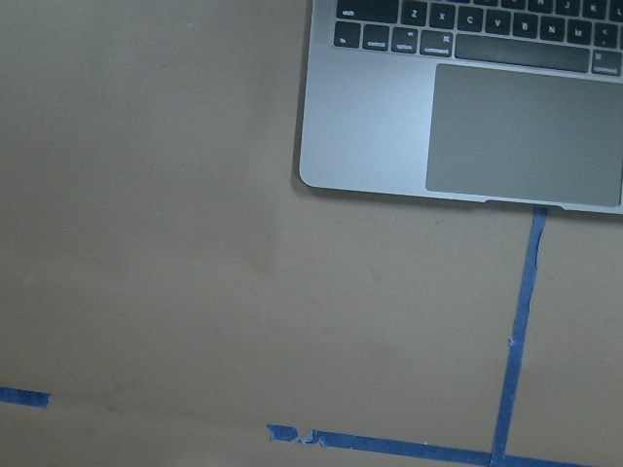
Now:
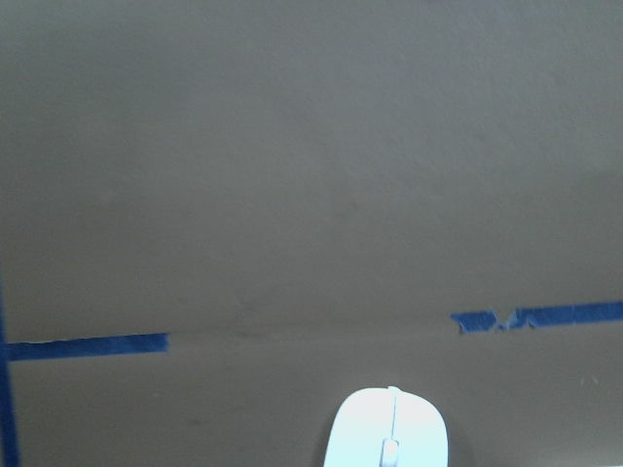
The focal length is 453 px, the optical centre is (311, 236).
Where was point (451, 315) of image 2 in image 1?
[266, 425]
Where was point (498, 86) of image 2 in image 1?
[334, 271]
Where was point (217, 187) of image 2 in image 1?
[117, 293]
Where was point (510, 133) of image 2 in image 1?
[335, 305]
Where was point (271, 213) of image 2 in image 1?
[153, 322]
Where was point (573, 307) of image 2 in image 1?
[353, 437]
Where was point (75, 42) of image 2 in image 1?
[36, 160]
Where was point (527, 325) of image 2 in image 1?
[318, 443]
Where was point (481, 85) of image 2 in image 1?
[323, 267]
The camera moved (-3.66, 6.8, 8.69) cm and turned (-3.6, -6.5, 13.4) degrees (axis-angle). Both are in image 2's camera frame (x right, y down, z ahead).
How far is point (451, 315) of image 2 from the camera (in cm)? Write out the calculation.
In image 1: (266, 425)
Lens distortion: small
With the camera's turn undone = (266, 425) rotated by (3.6, 6.5, -13.4) degrees = (358, 392)
Disparity in x = 358 - 451 = -93 px
Pixels from centre = 358 - 311 = 47 px
Depth = (focal length * move right - pixels from centre * move ahead) / disparity = (453 * (-3.66) - 47 * 8.69) / (-93) = (-1657.98 - 408.43) / (-93) = -2066.41 / (-93) = 22.2 cm
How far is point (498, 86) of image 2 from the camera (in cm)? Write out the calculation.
In image 1: (334, 271)
Lens distortion: small
With the camera's turn undone = (334, 271) rotated by (3.6, 6.5, -13.4) degrees = (390, 231)
Disparity in y = 231 - 86 = 145 px
Pixels from centre = 231 - 236 = -5 px
Depth = (focal length * move down - pixels from centre * move ahead) / disparity = (453 * 6.8 - (-5) * 8.69) / 145 = (3080.4 - (-43.45)) / 145 = 3123.85 / 145 = 21.5 cm
